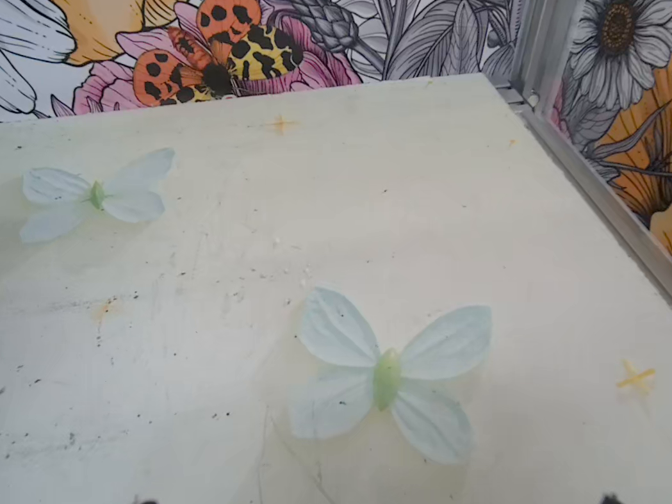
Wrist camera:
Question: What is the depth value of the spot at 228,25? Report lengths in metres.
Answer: 0.39 metres

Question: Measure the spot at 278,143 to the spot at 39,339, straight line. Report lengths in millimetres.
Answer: 193 millimetres

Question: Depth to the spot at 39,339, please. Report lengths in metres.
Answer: 0.24 metres

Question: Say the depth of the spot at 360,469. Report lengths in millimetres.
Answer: 182 millimetres

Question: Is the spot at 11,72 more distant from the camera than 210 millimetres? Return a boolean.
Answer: true

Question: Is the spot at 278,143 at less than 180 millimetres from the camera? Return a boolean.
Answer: false

